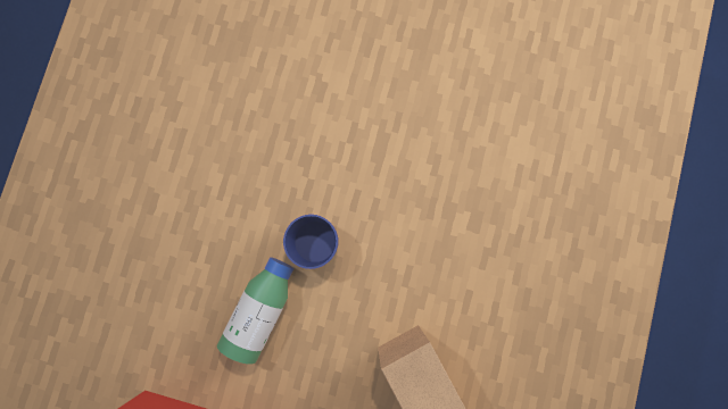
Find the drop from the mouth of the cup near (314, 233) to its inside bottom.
roughly 0.043 meters

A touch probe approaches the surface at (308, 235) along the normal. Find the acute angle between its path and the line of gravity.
roughly 0 deg

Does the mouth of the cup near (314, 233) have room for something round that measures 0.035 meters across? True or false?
true

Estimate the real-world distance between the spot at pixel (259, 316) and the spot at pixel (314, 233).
roughly 0.111 meters

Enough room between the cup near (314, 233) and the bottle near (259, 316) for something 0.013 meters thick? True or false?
false

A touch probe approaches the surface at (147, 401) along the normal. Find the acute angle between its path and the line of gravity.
roughly 90 deg

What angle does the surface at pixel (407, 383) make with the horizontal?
roughly 0 deg

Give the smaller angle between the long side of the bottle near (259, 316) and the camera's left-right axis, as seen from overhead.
roughly 64 deg

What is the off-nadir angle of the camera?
roughly 6 deg

